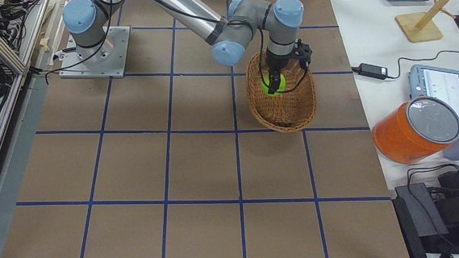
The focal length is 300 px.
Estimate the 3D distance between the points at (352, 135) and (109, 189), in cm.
85.7
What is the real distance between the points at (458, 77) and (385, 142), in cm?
50.4
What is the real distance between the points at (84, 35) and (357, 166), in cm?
104.5
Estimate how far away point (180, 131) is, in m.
1.064
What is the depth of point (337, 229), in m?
0.903
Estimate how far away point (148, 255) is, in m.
0.875
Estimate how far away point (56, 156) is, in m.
1.022
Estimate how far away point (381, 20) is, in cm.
141.7
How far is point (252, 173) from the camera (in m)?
0.992
